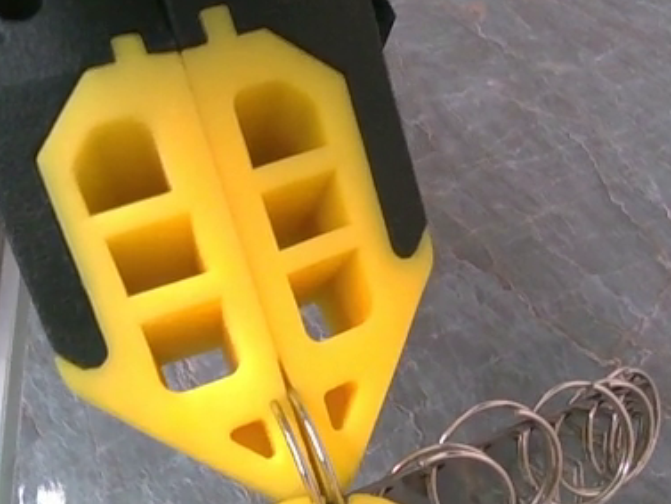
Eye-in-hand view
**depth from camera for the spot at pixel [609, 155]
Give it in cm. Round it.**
37 centimetres

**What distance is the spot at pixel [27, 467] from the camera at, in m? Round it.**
0.26 metres

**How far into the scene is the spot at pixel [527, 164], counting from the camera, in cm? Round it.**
37 centimetres

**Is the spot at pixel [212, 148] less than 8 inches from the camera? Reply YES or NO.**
YES

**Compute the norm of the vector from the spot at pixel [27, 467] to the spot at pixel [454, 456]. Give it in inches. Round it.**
6 inches

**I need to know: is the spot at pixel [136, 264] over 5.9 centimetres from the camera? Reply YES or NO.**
YES

